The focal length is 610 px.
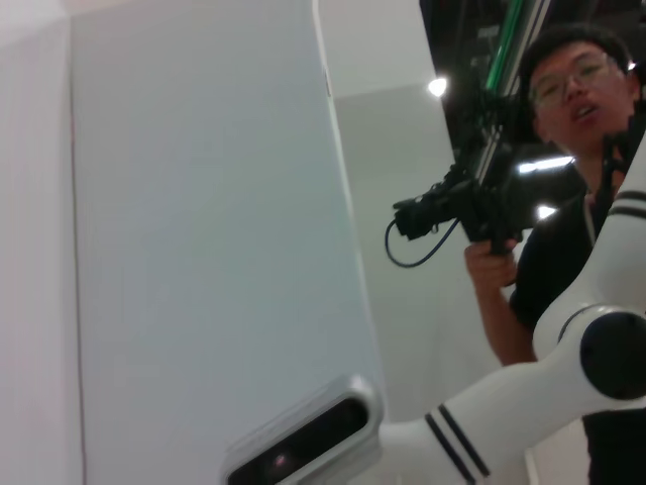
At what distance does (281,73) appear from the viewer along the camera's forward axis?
0.873 meters

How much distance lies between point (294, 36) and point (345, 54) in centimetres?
123.2

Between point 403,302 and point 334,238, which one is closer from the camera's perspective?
point 334,238

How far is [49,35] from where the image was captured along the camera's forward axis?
0.907 metres

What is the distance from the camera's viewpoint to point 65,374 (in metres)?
0.772

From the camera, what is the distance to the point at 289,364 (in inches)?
29.68

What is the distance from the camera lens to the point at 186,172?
859mm

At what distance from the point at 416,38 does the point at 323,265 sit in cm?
147.7

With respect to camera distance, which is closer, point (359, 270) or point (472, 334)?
point (359, 270)

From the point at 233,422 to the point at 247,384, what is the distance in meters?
0.048

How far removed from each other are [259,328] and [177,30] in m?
0.476

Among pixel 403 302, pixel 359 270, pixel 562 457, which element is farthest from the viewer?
pixel 403 302

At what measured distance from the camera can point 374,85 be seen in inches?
79.13

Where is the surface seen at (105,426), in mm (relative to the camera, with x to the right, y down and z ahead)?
(-265, 229, 781)

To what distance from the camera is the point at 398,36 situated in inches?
80.65

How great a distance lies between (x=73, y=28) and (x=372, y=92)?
1.182 metres

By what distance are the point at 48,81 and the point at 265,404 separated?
54.6 cm

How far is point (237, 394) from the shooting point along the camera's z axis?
0.756 metres

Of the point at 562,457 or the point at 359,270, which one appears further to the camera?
the point at 562,457

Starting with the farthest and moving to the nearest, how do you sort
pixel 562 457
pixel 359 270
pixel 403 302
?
pixel 403 302 → pixel 562 457 → pixel 359 270

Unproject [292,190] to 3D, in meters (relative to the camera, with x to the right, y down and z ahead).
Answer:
(-0.032, -0.073, 0.818)

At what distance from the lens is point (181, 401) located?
2.522ft

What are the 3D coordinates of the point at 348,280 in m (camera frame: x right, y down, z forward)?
(0.041, 0.044, 0.769)
